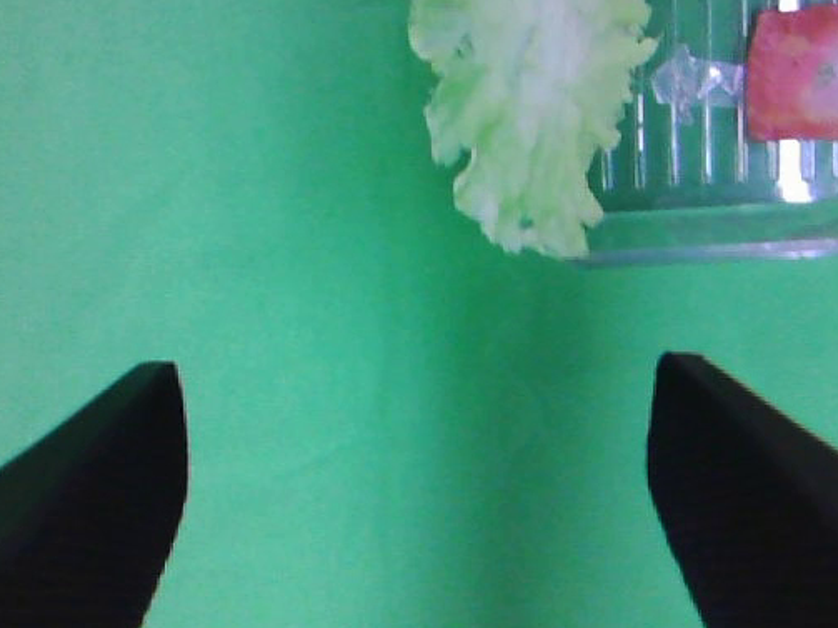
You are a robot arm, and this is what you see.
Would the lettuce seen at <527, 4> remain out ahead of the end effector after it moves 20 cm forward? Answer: no
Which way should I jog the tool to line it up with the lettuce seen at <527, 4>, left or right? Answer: Hmm, right.
